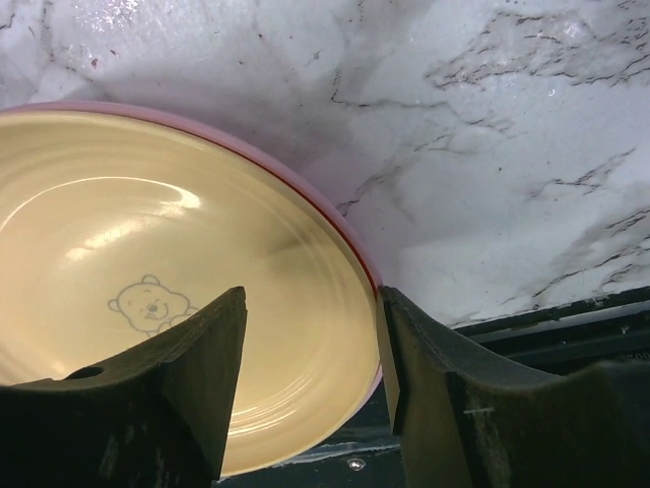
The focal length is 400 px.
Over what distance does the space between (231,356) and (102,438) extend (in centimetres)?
6.9

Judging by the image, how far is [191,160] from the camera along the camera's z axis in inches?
5.61

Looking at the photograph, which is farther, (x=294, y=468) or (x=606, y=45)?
(x=294, y=468)

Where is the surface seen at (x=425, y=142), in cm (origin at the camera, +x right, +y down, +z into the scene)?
(3.4, -3.7, 14.1)

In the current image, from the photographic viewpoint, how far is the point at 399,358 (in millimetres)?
114

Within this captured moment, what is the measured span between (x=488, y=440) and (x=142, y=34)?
15.0 centimetres

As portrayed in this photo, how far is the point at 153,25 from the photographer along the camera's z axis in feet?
0.424

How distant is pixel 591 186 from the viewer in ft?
0.469

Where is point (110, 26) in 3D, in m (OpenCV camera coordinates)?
(-0.073, -0.073, 0.131)

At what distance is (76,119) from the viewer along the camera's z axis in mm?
127

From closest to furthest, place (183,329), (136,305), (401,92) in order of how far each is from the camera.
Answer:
(183,329) < (401,92) < (136,305)

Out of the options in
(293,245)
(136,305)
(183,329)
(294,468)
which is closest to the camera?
(183,329)

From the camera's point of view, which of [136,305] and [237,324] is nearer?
[237,324]

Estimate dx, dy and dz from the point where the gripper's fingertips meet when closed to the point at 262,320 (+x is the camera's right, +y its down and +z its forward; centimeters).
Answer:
(-2.6, 1.6, 4.2)

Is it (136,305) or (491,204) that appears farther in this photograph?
(136,305)

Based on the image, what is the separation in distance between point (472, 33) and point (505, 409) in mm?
114

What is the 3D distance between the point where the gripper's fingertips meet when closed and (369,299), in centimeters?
2.7

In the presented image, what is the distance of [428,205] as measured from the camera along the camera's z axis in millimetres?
155

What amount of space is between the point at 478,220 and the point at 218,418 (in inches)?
4.60

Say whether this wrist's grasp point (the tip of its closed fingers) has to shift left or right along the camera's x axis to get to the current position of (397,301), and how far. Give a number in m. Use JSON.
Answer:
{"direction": "right", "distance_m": 0.028}

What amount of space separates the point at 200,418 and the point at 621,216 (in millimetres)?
160

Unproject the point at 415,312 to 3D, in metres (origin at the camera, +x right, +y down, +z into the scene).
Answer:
(0.025, 0.019, 0.115)

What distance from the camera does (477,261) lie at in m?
0.168

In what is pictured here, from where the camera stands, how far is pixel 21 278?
183 millimetres

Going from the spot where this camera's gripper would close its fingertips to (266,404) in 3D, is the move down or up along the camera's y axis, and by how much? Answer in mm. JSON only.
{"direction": "down", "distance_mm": 66}

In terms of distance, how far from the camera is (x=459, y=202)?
0.153 meters

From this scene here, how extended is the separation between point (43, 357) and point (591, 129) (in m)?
0.267
